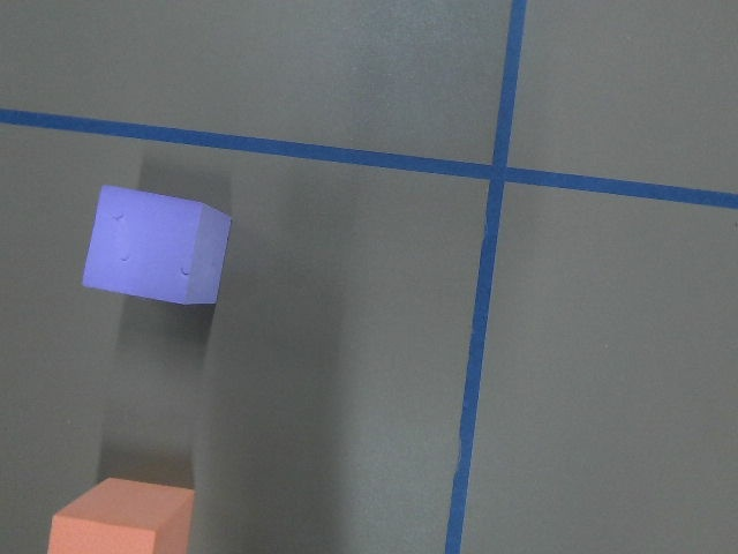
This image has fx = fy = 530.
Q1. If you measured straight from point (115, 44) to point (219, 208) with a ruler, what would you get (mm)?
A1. 140

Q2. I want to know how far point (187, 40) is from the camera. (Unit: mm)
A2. 378

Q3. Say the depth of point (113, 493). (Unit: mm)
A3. 342

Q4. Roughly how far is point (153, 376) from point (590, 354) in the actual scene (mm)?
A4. 302

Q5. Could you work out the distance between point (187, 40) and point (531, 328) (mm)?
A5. 315

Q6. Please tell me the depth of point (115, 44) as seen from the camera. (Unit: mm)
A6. 379

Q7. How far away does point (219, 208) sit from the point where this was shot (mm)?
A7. 373

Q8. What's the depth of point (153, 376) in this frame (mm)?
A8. 369

